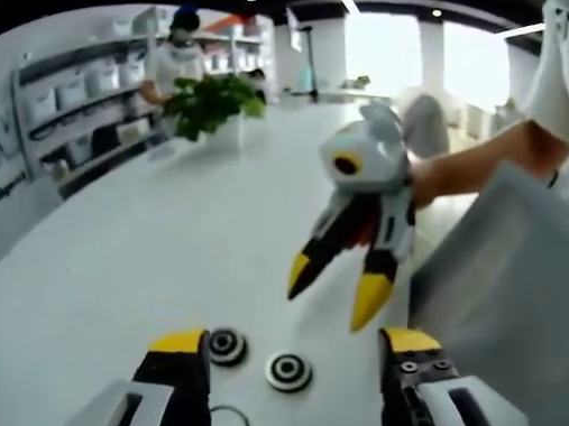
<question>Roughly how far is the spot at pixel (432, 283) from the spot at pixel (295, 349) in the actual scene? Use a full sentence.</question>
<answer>A straight line from the spot at pixel (432, 283) to the spot at pixel (295, 349) would be 186 mm long.</answer>
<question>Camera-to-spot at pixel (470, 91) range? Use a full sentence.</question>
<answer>The spot at pixel (470, 91) appears at a camera distance of 3219 mm.</answer>
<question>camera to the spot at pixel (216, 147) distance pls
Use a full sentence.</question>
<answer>Looking through the camera, the spot at pixel (216, 147) is about 820 mm away.</answer>
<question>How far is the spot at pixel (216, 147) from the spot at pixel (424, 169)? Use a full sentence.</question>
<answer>From the spot at pixel (216, 147) to the spot at pixel (424, 169) it is 731 mm.</answer>
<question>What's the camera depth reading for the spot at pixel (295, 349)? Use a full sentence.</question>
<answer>Looking through the camera, the spot at pixel (295, 349) is about 215 mm away.</answer>
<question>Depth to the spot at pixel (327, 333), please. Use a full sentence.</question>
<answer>Seen from the camera, the spot at pixel (327, 333) lies at a depth of 227 mm.</answer>
